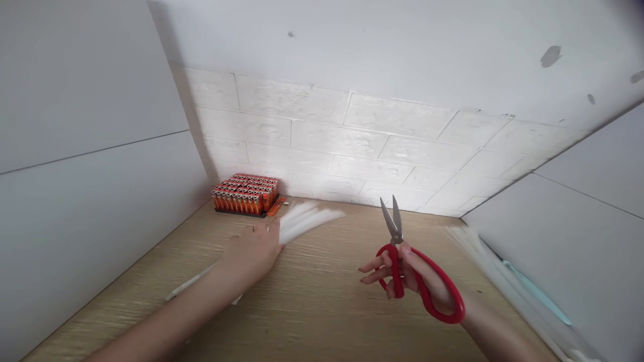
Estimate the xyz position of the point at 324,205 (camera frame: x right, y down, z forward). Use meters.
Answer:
(-0.004, 0.091, 0.443)

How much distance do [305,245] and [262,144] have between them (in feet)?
1.005

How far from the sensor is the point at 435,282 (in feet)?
0.587

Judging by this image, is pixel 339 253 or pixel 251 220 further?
pixel 251 220

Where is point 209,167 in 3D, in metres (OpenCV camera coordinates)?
(-0.309, -0.050, 0.423)

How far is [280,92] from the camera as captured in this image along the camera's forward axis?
28.2 cm

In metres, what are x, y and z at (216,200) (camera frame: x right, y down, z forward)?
(-0.245, 0.057, 0.356)

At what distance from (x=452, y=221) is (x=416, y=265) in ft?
1.228

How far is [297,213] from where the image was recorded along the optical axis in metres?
0.384

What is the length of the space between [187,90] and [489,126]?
578mm

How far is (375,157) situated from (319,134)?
0.480ft

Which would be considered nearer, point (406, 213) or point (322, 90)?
point (322, 90)

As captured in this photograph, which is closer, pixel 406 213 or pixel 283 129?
pixel 283 129

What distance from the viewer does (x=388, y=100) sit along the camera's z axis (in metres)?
0.284

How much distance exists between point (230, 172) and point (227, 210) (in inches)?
5.37

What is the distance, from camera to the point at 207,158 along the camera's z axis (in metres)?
0.404

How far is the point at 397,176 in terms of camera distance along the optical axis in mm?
403

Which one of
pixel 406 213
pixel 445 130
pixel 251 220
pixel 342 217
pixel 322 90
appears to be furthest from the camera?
pixel 406 213

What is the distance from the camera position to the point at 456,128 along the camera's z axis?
1.030 feet

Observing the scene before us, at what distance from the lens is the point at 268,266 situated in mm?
216

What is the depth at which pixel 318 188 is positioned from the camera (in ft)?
1.469

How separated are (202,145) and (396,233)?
0.472 m

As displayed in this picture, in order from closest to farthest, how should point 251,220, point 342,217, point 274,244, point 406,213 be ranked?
point 274,244, point 251,220, point 342,217, point 406,213
